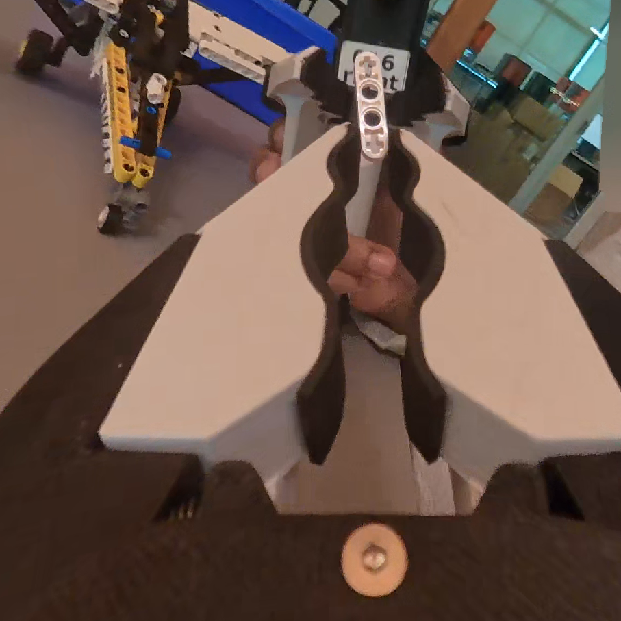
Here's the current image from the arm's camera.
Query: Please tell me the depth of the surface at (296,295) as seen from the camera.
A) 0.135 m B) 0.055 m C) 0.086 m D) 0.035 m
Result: C)
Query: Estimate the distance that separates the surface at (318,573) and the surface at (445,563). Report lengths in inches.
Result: 0.5 in
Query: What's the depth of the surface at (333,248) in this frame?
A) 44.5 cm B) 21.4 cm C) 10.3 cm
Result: C)
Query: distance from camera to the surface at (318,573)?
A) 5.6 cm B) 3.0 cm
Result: A)
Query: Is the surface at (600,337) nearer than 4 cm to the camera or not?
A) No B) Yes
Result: A)
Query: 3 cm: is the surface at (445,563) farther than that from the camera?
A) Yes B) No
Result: A)
